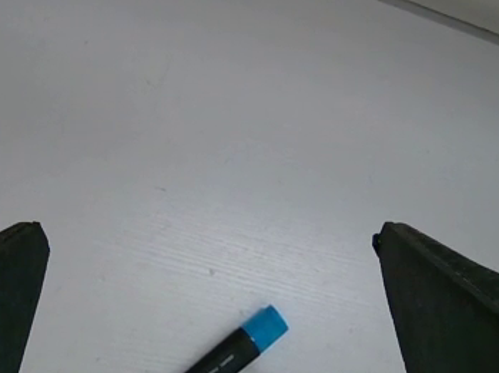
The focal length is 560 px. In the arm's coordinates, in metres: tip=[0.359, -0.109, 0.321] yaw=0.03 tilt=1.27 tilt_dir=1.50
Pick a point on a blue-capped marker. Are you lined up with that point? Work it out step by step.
Blue-capped marker: pixel (240, 349)
Spot straight below the gripper: (104, 330)
Error right in the image ≈ 0.104 m
Error up in the image ≈ -0.013 m
Image right, in the arm's axes = (cos(yaw), sin(yaw)) = (cos(0.03), sin(0.03)) = (1.000, 0.030)
Image up, in the arm's axes = (-sin(yaw), cos(yaw)) = (-0.030, 1.000)
Move = error right * image right + error up * image up = 0.104 * (1.000, 0.030) + (-0.013) * (-0.030, 1.000) = (0.104, -0.010) m
Target = tip + move = (0.359, -0.109) + (0.104, -0.010) = (0.463, -0.119) m
Distance to move = sqrt(0.104^2 + (-0.010)^2) = 0.104 m
Lined up (within 0.02 m)? 0.104 >= 0.02, so no
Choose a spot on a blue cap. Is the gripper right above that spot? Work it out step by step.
Blue cap: pixel (265, 328)
Spot straight below the gripper: (104, 330)
Error right in the image ≈ 0.125 m
Error up in the image ≈ 0.003 m
Image right, in the arm's axes = (cos(yaw), sin(yaw)) = (cos(0.03), sin(0.03)) = (1.000, 0.030)
Image up, in the arm's axes = (-sin(yaw), cos(yaw)) = (-0.030, 1.000)
Move = error right * image right + error up * image up = 0.125 * (1.000, 0.030) + 0.003 * (-0.030, 1.000) = (0.125, 0.007) m
Target = tip + move = (0.359, -0.109) + (0.125, 0.007) = (0.484, -0.102) m
Distance to move = sqrt(0.125^2 + 0.007^2) = 0.125 m
Lined up (within 0.02 m)? 0.125 >= 0.02, so no
